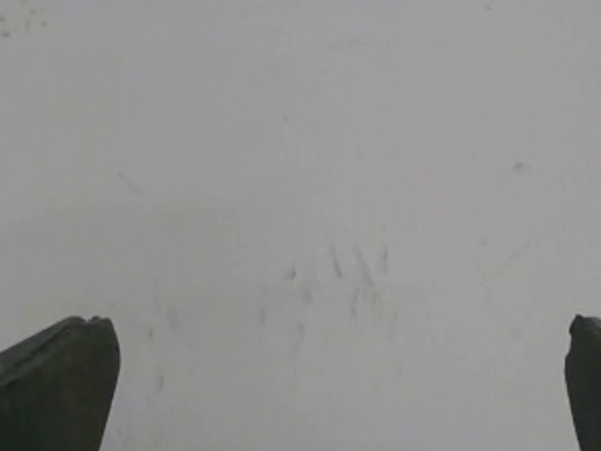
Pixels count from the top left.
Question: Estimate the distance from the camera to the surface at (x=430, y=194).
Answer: Approximately 35.1 cm

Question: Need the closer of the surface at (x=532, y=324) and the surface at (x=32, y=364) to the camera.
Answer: The surface at (x=32, y=364)

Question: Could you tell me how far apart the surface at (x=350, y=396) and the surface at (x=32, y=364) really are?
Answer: Approximately 20.1 cm

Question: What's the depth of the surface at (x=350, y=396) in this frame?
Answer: Approximately 30.3 cm

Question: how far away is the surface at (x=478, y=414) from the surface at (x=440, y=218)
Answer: Approximately 8.9 cm

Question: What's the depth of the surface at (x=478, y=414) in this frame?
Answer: Approximately 29.8 cm

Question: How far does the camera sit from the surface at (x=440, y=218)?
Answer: Approximately 34.4 cm

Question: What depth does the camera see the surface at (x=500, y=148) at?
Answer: Approximately 36.4 cm

